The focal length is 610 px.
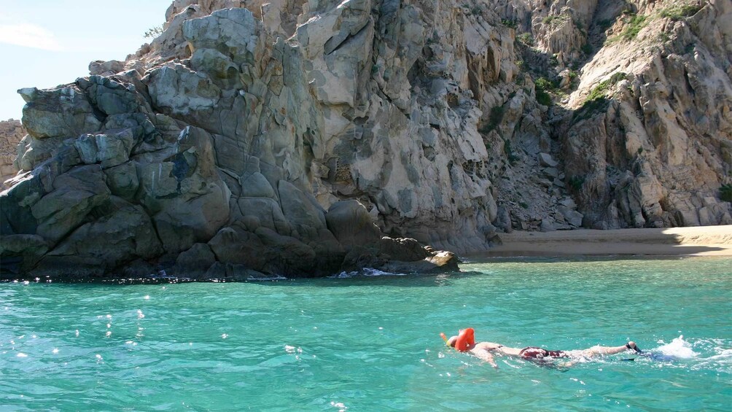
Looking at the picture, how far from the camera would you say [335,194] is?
2584 centimetres

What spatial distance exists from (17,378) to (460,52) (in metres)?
33.2

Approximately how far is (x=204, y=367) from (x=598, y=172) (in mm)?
33379

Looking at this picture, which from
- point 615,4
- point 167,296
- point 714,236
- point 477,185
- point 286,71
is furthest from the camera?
point 615,4

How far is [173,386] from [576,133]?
118 feet

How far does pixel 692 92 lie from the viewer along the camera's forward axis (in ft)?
120

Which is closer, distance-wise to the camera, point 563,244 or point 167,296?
point 167,296

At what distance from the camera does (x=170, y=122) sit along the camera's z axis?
18875 mm

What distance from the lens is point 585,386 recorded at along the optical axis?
6.55m

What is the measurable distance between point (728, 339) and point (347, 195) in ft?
61.6

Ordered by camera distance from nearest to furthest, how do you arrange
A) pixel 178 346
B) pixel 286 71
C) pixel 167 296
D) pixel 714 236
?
pixel 178 346 < pixel 167 296 < pixel 286 71 < pixel 714 236

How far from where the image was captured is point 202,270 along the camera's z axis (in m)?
16.8

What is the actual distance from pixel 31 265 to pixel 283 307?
8.27m

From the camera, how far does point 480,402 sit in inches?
237

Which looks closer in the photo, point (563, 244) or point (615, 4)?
point (563, 244)

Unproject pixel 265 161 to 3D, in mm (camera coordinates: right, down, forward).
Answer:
(-3390, -1504, 20547)

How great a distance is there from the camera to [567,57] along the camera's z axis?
1844 inches

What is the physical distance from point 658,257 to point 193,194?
59.1 feet

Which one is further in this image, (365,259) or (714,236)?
(714,236)

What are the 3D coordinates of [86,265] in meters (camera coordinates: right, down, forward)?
(-7.45, 1.57, 16.19)

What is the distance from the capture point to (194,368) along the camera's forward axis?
7.29 metres

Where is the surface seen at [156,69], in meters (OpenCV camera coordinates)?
(-6.96, -4.53, 20.17)

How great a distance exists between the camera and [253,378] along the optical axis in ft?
22.7
